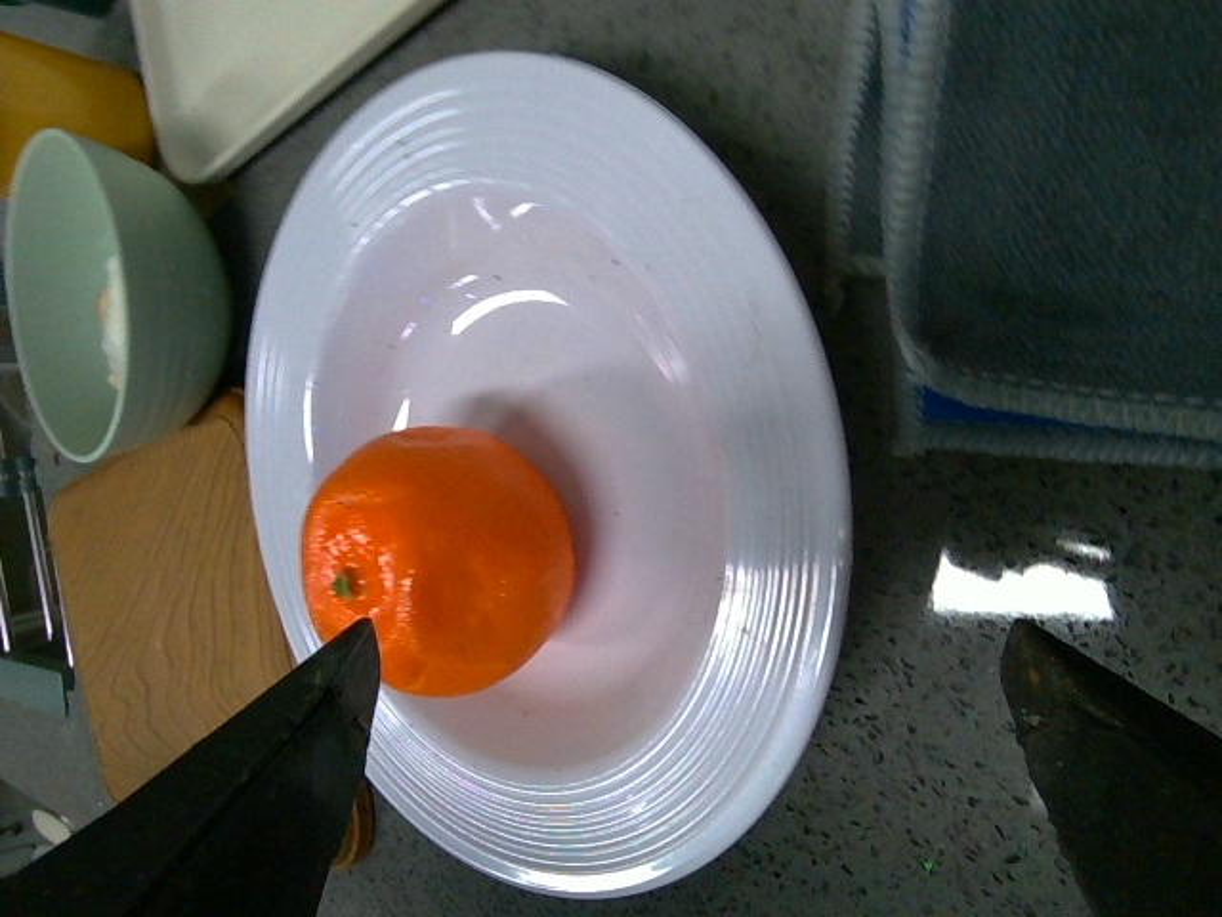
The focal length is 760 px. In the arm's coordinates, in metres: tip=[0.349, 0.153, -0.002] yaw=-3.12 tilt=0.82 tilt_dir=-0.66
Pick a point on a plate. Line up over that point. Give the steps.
Plate: at (516, 256)
Going straight down, the gripper lands at: (842, 579)
Error right in the image ≈ -0.102 m
Error up in the image ≈ 0.076 m
Image right, in the arm's axes = (cos(yaw), sin(yaw)) = (cos(-3.12), sin(-3.12)) = (-1.000, -0.022)
Image up, in the arm's axes = (-sin(yaw), cos(yaw)) = (0.022, -1.000)
Move = error right × image right + error up × image up = -0.102 × (-1.000, -0.022) + 0.076 × (0.022, -1.000) = (0.104, -0.074) m
Goal = tip + move = (0.349, 0.153) + (0.104, -0.074) = (0.453, 0.079) m
Distance to move = √(0.104² + (-0.074)²) = 0.128 m
Lined up before the move (within 0.02 m)? 0.128 ≥ 0.02, so no
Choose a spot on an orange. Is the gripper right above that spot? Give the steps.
Orange: at (434, 535)
Going straight down, the gripper lands at: (842, 579)
Error right in the image ≈ -0.090 m
Error up in the image ≈ 0.002 m
Image right, in the arm's axes = (cos(yaw), sin(yaw)) = (cos(-3.12), sin(-3.12)) = (-1.000, -0.022)
Image up, in the arm's axes = (-sin(yaw), cos(yaw)) = (0.022, -1.000)
Move = error right × image right + error up × image up = -0.090 × (-1.000, -0.022) + 0.002 × (0.022, -1.000) = (0.090, 0.000) m
Goal = tip + move = (0.349, 0.153) + (0.090, 0.000) = (0.439, 0.153) m
Distance to move = √(0.090² + 0.000²) = 0.090 m
Lined up (within 0.02 m)? 0.090 ≥ 0.02, so no
